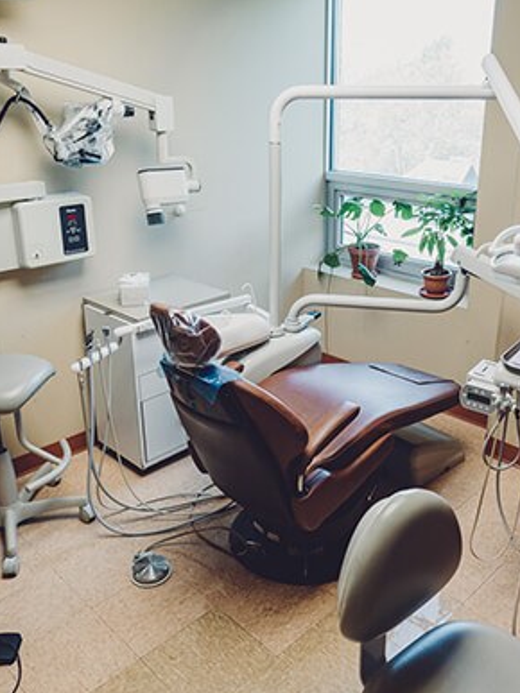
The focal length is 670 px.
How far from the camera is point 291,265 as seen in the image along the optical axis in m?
3.96

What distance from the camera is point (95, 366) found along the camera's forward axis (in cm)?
301

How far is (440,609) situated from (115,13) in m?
2.65

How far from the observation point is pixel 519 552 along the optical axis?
97.3 inches

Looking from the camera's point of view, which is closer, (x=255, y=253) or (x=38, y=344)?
(x=38, y=344)

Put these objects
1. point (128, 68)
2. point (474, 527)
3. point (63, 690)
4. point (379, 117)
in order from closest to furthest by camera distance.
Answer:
point (63, 690) → point (474, 527) → point (128, 68) → point (379, 117)

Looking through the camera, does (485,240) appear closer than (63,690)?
No

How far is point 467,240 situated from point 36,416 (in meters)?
2.19

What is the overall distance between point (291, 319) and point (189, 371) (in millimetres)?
927

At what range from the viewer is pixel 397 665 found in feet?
4.46

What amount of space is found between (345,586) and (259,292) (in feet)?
9.22

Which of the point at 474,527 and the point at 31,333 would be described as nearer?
the point at 474,527

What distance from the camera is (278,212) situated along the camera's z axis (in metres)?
2.88

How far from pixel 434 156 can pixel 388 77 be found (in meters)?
0.52

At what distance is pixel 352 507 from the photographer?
2.37 m

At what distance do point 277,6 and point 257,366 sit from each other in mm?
2006

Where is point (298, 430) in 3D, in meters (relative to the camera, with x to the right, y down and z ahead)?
(0.12, 0.23, 1.94)

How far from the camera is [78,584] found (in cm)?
241

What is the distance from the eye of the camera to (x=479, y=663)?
4.42 feet

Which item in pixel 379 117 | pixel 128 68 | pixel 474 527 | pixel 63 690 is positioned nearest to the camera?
pixel 63 690

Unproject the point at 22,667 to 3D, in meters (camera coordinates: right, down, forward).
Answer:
(-0.69, 0.93, 2.10)

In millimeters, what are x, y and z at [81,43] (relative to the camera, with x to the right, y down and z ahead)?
(-740, -1274, 2764)

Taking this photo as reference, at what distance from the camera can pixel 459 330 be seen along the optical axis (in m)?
3.29
